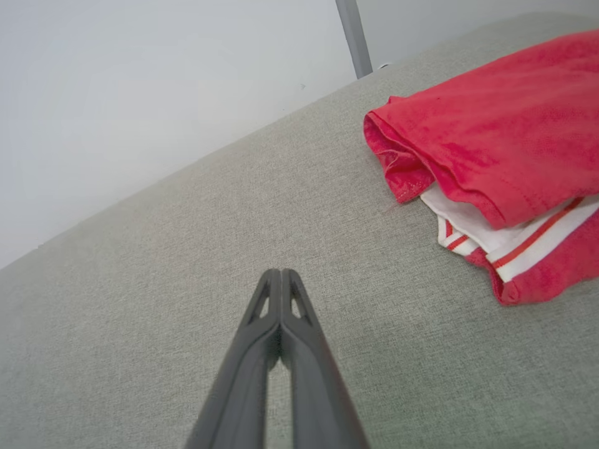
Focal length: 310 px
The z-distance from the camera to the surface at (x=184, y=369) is 8.4 inches.
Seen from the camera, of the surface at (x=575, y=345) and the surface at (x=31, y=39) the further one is the surface at (x=31, y=39).
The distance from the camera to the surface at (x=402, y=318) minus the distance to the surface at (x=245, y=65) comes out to -14.8 inches.
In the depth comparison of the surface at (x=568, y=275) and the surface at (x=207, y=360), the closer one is the surface at (x=568, y=275).
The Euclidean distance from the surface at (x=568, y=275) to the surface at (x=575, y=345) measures 1.3 inches.
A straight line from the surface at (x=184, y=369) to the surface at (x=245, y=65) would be 20.6 inches long.
